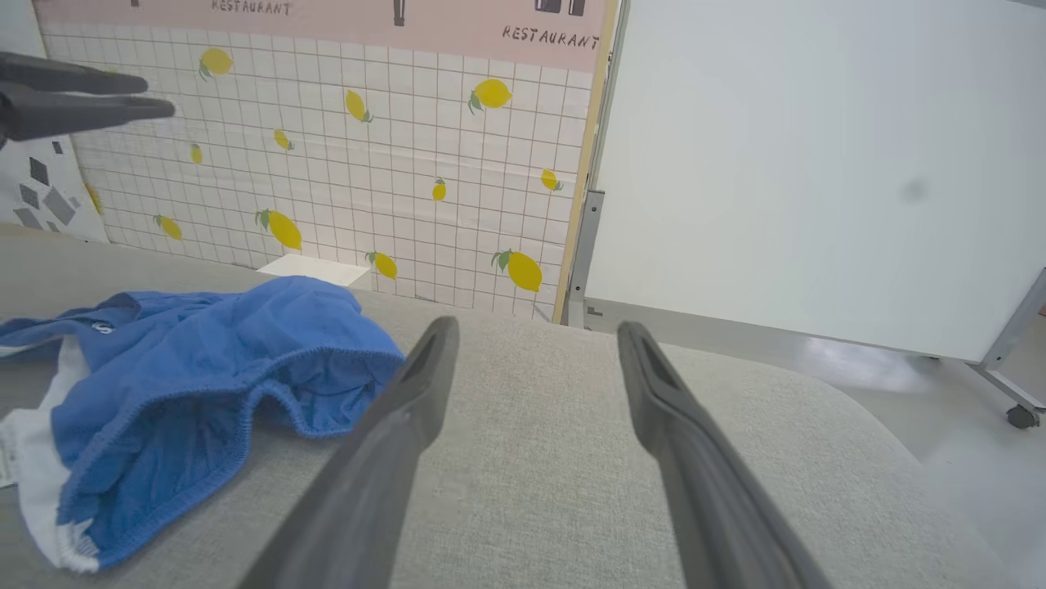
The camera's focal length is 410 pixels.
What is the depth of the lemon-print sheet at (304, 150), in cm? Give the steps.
True size ~ 47.3 cm
Edge pixels: (293, 252), (317, 39)
Apparent size = sqrt((317 - 293)**2 + (252 - 39)**2) = 214 px
Distance from the camera = focal length * true size / apparent size = 410 * 47.3 / 214 = 90.6 cm
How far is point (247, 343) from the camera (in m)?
0.264
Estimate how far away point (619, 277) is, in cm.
108.1
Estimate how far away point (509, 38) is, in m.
0.721
